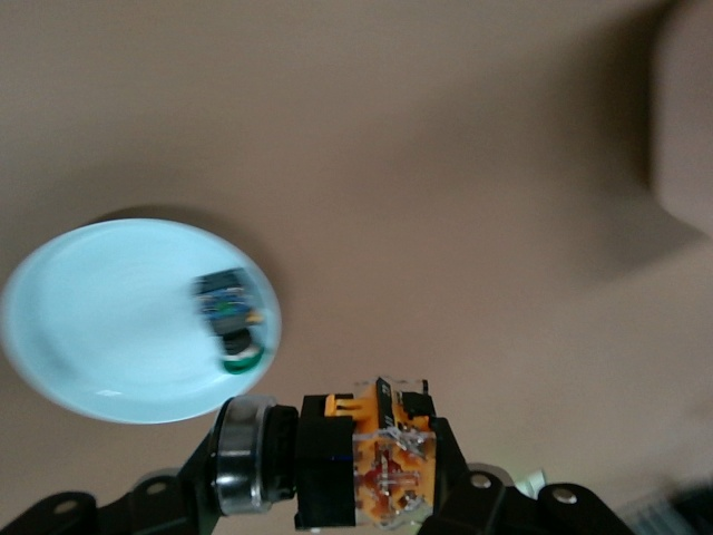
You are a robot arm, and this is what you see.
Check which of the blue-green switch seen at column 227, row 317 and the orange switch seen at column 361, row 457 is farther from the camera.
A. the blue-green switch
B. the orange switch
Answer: A
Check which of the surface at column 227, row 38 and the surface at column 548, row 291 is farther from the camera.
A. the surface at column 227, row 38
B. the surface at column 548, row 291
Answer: B
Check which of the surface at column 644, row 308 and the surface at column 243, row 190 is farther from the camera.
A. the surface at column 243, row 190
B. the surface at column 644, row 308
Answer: B
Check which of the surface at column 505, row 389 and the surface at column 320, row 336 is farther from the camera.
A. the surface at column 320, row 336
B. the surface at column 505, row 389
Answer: B
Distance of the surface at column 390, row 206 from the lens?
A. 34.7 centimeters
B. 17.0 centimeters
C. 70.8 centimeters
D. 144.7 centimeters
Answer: A
